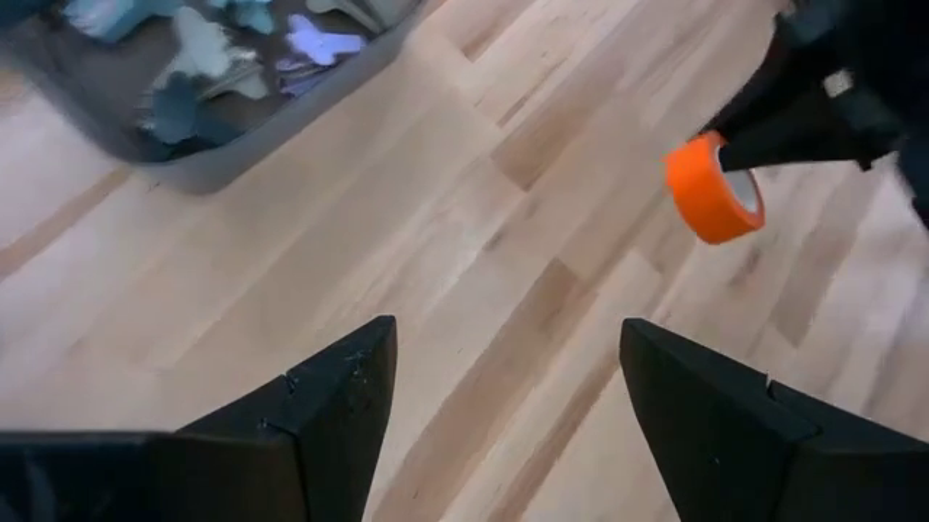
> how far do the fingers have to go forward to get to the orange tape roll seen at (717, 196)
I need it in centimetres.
14.4
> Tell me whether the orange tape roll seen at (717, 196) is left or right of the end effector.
right
